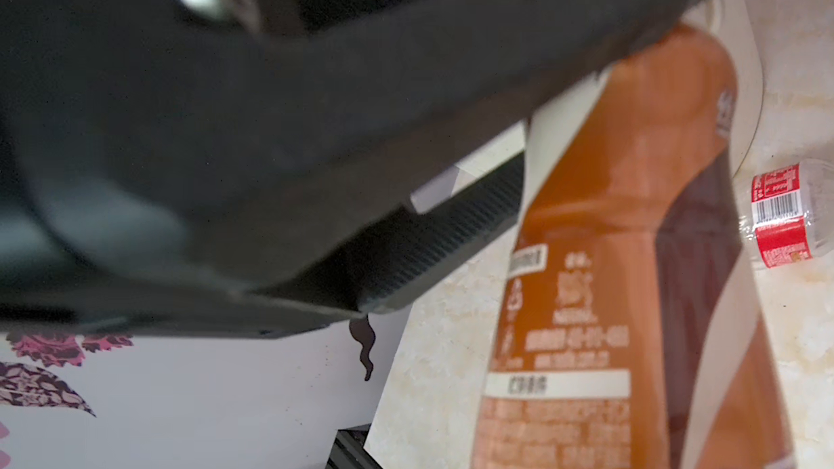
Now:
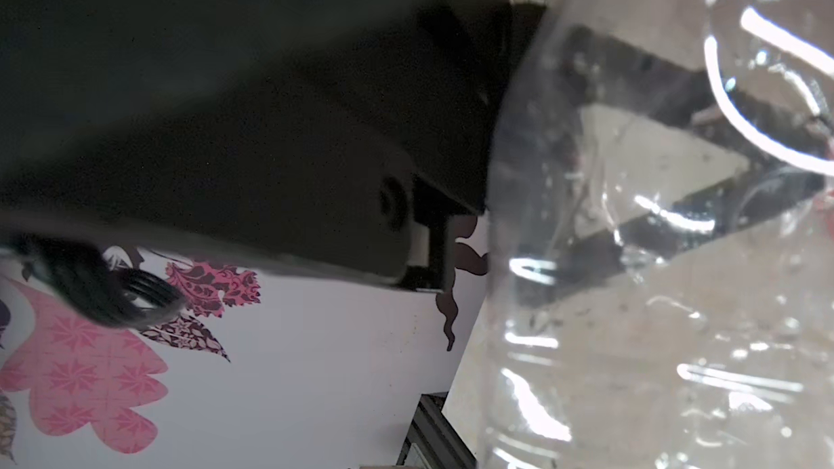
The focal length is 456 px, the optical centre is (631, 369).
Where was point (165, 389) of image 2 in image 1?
[7, 456]
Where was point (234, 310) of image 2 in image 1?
[98, 355]
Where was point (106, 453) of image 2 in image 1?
out of view
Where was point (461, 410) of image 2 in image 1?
[387, 444]
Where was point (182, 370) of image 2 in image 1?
[30, 431]
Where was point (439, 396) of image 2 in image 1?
[359, 430]
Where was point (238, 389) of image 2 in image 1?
[108, 447]
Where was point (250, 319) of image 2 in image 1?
[118, 367]
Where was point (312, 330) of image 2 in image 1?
[202, 371]
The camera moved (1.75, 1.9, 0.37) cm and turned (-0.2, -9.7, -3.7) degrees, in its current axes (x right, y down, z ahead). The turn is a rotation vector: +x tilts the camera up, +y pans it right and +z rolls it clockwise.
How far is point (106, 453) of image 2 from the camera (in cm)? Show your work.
Match in image 1: out of view, so can't triangulate
Estimated depth: about 49.1 cm
